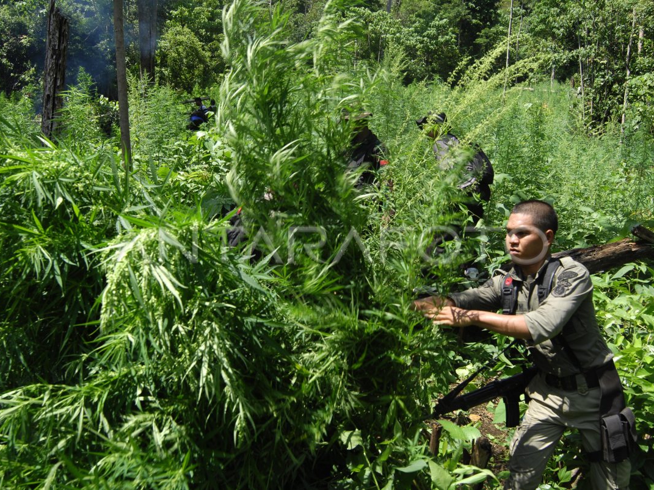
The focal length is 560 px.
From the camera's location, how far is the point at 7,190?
1.59m

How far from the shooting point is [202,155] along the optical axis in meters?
3.99

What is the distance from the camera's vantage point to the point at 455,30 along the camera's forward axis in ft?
102

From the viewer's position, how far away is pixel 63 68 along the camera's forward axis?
4091 mm

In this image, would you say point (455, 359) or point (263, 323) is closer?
point (263, 323)

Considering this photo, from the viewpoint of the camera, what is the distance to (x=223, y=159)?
341 cm

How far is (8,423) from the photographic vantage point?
1374 mm

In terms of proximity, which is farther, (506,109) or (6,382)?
(506,109)

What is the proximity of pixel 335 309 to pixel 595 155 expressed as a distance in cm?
556

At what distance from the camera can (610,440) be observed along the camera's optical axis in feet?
7.41

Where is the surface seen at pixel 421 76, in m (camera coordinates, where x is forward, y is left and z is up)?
(15.58, -2.63, 4.68)

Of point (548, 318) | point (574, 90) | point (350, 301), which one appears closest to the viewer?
point (350, 301)

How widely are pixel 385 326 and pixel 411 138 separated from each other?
2.95 ft

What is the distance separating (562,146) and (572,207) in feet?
5.70

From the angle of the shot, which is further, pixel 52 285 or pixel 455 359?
pixel 455 359

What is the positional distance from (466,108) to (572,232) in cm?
231

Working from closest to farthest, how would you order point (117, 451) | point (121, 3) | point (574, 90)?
point (117, 451) < point (121, 3) < point (574, 90)

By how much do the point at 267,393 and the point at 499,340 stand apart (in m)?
1.85

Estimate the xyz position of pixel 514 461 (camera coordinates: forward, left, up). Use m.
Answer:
(2.46, -0.82, -0.95)

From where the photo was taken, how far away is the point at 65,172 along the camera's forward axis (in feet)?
5.25

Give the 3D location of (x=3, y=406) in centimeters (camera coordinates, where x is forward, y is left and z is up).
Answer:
(158, 91, -45)

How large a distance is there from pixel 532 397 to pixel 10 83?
2223 cm

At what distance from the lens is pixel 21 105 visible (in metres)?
6.02
